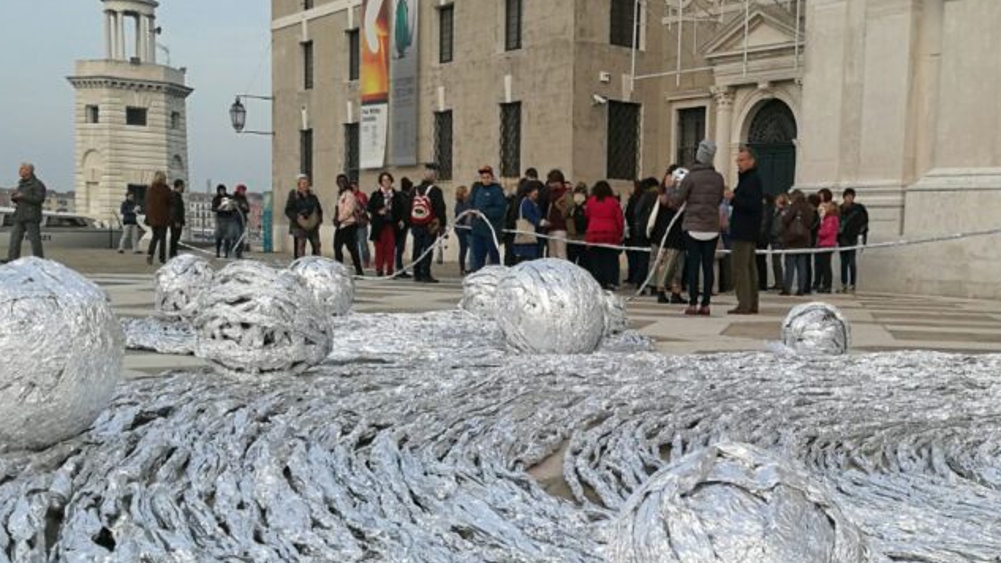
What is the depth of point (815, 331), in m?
6.352
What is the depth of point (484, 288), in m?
7.242
